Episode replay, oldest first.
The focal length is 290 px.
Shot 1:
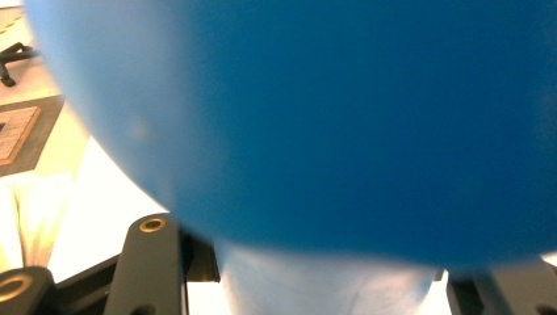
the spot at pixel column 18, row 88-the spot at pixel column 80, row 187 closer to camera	The spot at pixel column 80, row 187
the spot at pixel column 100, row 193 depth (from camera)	8 in
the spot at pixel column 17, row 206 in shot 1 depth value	13 in
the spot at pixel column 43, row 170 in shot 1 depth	34 in
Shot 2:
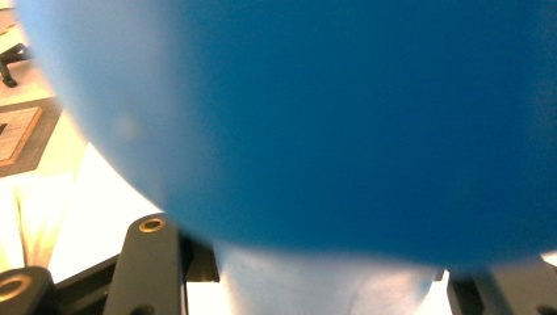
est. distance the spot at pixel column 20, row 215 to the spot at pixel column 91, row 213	8 in
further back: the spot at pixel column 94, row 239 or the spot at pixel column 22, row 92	The spot at pixel column 22, row 92
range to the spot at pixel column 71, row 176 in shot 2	15 in
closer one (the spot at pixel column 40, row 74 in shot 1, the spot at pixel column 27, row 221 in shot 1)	The spot at pixel column 27, row 221 in shot 1
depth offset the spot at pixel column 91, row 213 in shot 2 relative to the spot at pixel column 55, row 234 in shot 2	-5 in
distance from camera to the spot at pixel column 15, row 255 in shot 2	11 in
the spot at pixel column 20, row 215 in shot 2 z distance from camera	13 in
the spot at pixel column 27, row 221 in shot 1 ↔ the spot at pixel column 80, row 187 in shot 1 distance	7 in
